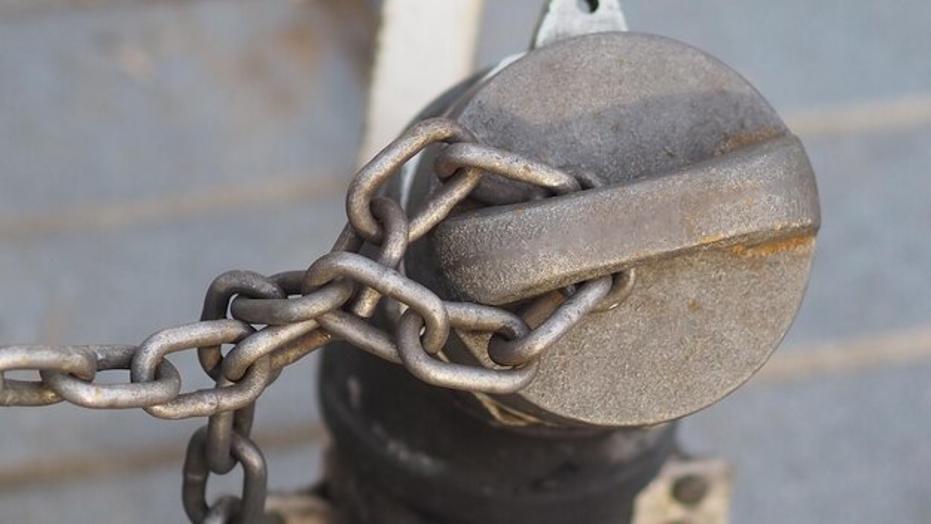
In this image, the depth of pixel (698, 396) is roughly 527 mm.
The depth of pixel (406, 387) exceeds that of pixel (539, 237) by 108 mm.
The estimated depth of the chain loop at (387, 289) from the camera is 469 mm.
The camera sees pixel (665, 328) at a depth of 520 mm.
